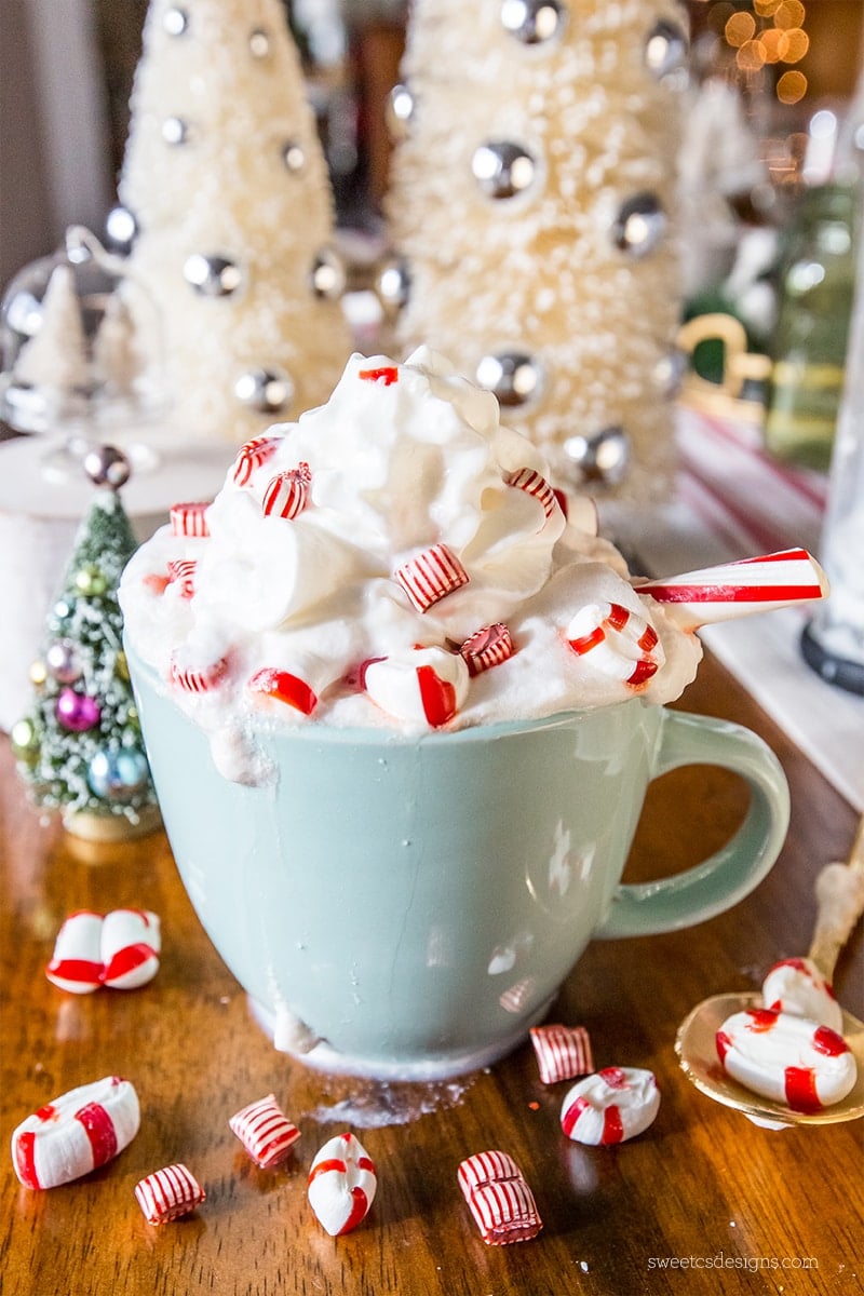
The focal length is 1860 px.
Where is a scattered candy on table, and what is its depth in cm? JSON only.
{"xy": [76, 1133], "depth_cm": 36.6}
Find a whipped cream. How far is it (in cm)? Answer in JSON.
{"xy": [394, 576], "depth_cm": 36.1}
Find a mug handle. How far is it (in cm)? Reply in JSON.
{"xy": [727, 861], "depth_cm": 40.6}
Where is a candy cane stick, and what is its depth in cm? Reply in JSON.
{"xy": [740, 588], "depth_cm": 37.2}
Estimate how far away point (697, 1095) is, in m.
0.391
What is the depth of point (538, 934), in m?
0.375
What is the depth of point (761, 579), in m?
0.371
